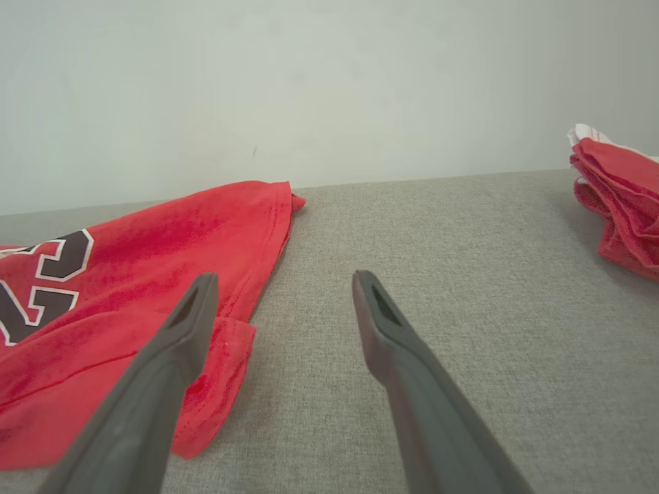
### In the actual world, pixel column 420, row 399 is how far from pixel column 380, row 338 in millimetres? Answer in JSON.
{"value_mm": 19}

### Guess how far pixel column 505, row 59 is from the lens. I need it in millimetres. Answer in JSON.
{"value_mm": 471}

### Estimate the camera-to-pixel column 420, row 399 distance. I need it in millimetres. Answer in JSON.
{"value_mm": 68}

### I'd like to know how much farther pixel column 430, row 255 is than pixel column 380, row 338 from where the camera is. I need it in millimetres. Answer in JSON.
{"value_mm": 169}

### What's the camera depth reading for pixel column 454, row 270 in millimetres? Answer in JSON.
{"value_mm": 237}

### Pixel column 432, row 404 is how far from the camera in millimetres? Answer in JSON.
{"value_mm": 66}

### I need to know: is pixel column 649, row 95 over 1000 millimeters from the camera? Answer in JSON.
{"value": false}

